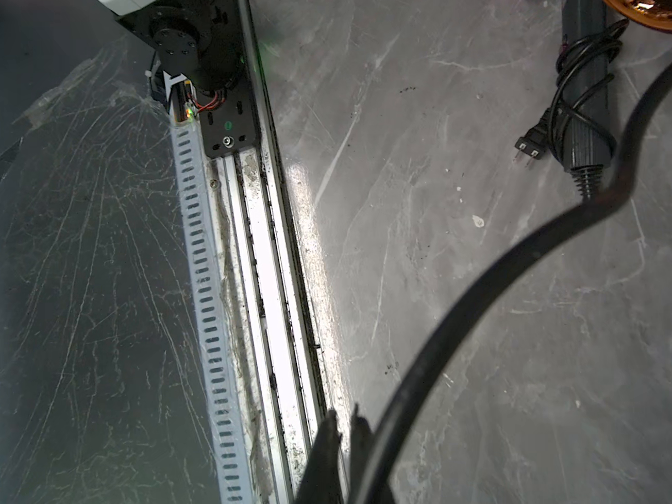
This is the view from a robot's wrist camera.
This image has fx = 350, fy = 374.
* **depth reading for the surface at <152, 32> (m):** 0.299
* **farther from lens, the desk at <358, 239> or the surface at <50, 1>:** surface at <50, 1>
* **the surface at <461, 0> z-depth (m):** 0.363
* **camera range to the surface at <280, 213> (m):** 0.404
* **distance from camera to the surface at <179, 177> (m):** 0.438
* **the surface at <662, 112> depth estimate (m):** 0.313
